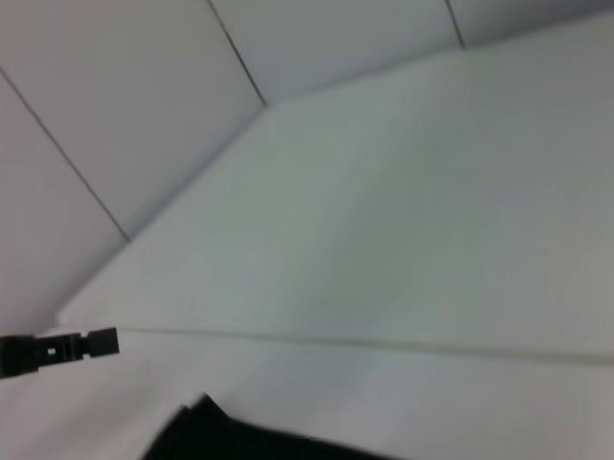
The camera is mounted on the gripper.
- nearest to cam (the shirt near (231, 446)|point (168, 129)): the shirt near (231, 446)
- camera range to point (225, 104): 43.4 inches
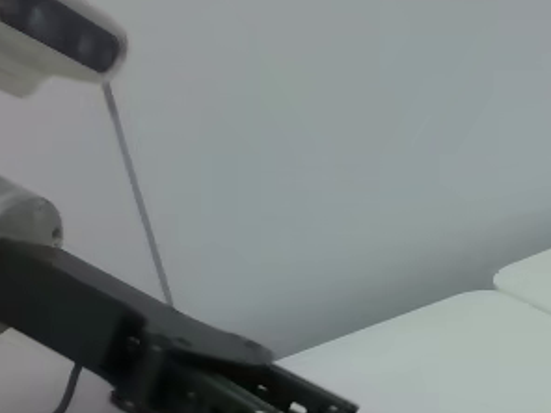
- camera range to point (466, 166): 33.3 inches
